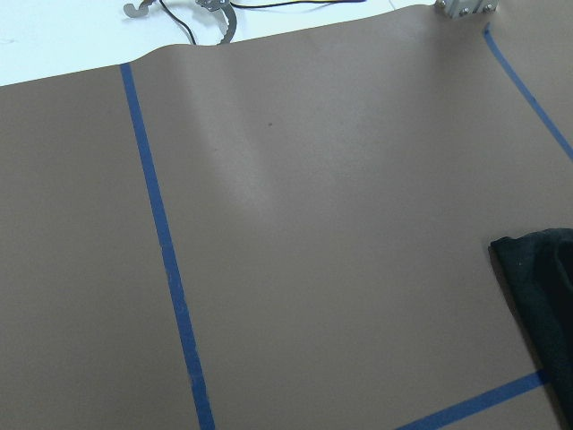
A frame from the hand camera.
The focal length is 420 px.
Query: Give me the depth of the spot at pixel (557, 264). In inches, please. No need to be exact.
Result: Approximately 13 inches.
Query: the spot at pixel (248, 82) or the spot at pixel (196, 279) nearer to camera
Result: The spot at pixel (196, 279).
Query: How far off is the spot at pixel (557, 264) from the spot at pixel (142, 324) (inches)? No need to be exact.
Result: Approximately 13 inches.
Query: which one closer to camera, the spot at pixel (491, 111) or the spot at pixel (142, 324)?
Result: The spot at pixel (142, 324).
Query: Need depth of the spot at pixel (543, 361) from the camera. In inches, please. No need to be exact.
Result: Approximately 12 inches.
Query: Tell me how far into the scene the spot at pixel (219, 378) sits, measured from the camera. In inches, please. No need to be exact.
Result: Approximately 12 inches.
